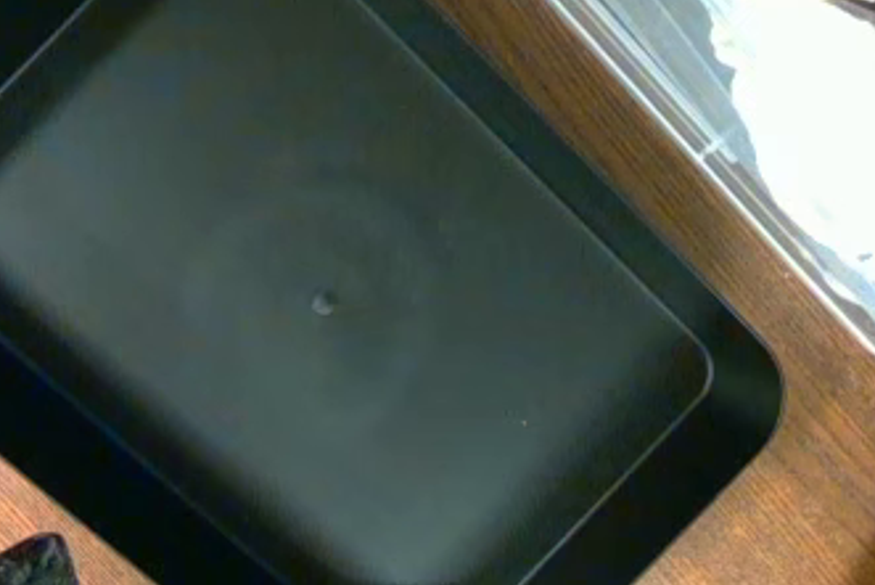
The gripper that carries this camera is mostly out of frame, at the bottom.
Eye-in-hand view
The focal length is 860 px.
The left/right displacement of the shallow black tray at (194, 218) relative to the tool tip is 10.5cm left.
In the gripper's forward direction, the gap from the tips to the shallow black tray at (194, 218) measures 19.9cm.
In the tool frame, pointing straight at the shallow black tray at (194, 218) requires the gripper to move down.
